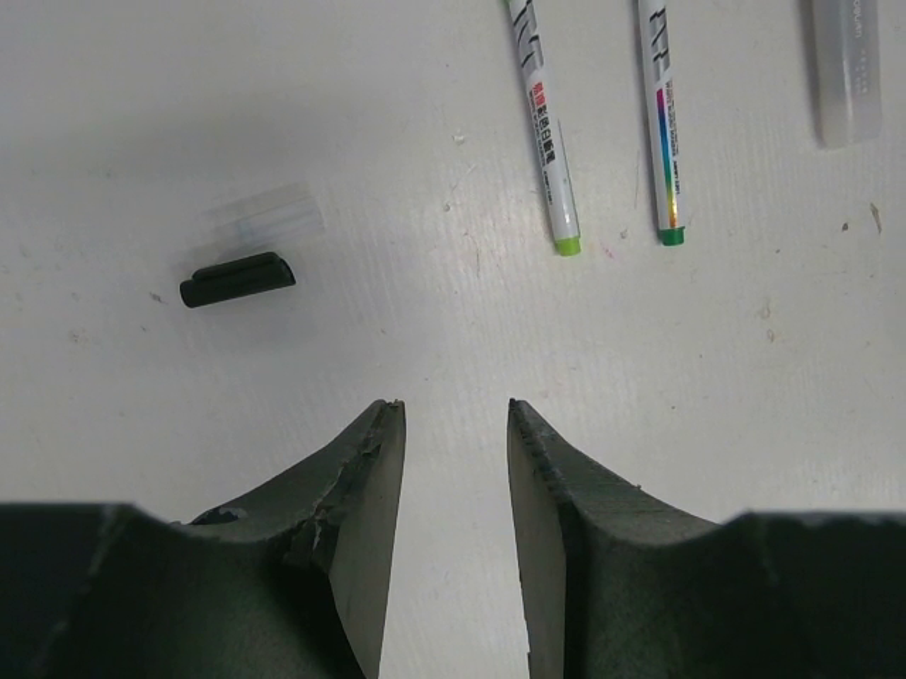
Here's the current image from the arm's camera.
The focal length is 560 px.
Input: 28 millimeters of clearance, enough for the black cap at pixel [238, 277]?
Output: Yes.
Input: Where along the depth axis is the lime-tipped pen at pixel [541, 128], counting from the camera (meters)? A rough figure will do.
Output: The camera is 0.22 meters from the lime-tipped pen at pixel [541, 128].
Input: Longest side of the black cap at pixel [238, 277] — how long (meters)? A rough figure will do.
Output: It's 0.04 meters long.
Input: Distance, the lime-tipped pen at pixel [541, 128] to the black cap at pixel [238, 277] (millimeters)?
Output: Somewhere around 132 millimeters.
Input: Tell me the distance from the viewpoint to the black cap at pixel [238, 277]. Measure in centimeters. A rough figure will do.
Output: Maybe 21 centimeters.
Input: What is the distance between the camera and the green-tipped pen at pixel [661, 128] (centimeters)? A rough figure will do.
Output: Roughly 22 centimeters.
